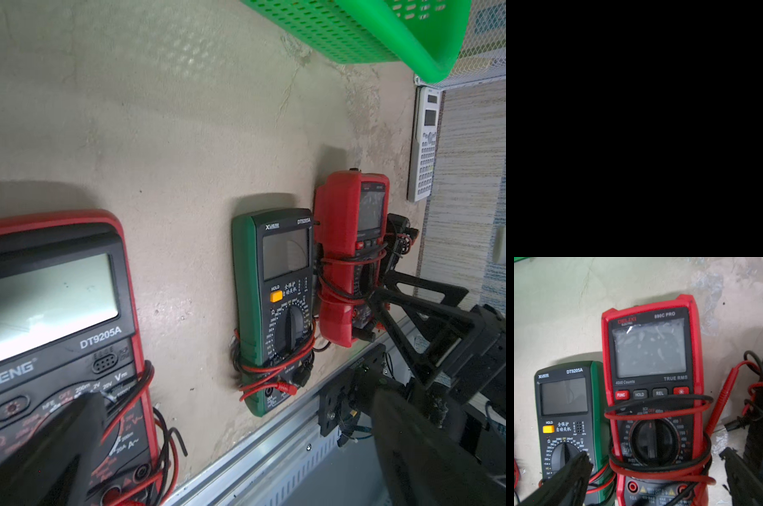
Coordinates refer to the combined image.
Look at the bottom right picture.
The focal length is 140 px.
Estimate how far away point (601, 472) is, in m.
0.147
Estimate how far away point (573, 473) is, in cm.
7.8
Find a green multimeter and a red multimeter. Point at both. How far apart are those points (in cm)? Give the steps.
Green multimeter: at (565, 397), depth: about 15.5 cm
Red multimeter: at (651, 349), depth: about 10.9 cm
Difference across the image: about 10.5 cm
Depth difference = 15.5 - 10.9 = 4.6 cm
Distance = sqrt(difference across the image^2 + depth difference^2) = sqrt(10.5^2 + 4.6^2) = 11.5 cm
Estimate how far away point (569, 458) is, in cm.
15.2
